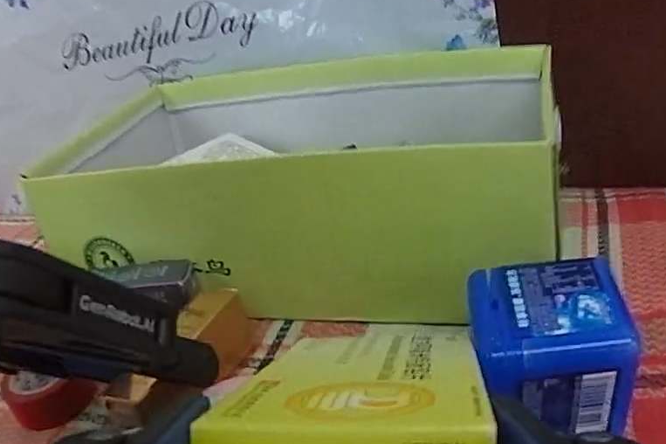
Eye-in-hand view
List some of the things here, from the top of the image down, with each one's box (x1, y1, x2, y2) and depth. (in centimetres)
1. light green cardboard box: [24, 46, 560, 323]; 27.1 cm
2. blue plastic container: [468, 258, 642, 435]; 20.5 cm
3. brown cardboard box: [104, 289, 252, 427]; 29.0 cm
4. red tape roll: [0, 371, 100, 431]; 27.5 cm

